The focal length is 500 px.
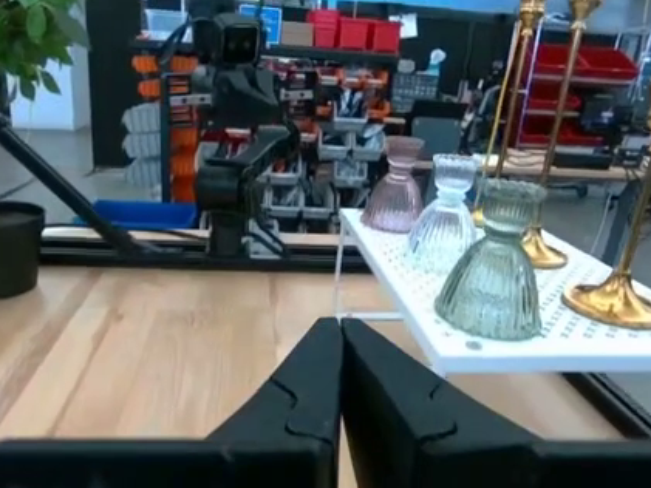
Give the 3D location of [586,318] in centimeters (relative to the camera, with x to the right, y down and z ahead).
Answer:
(18.2, 5.3, 36.4)

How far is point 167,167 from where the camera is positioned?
2.738 meters

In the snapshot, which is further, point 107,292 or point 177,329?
point 107,292

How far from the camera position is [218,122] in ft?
1.787

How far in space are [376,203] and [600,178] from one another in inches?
89.89

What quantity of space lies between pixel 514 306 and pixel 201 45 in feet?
1.505

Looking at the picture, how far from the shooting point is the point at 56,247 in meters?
0.721

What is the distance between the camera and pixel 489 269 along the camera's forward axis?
33.0cm

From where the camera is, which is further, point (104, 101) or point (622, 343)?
point (104, 101)

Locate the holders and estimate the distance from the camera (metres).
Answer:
(616, 298), 0.365 metres

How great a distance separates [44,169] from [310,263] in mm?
395

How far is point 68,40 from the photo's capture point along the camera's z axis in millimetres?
483

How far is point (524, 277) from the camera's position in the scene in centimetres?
33.1

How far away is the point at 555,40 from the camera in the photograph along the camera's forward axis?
15.901 feet

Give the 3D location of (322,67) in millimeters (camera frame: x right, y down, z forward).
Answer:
(-19, -803, 2297)

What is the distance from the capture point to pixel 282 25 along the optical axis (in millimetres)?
2215

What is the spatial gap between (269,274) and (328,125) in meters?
1.701

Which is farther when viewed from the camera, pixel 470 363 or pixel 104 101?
pixel 104 101
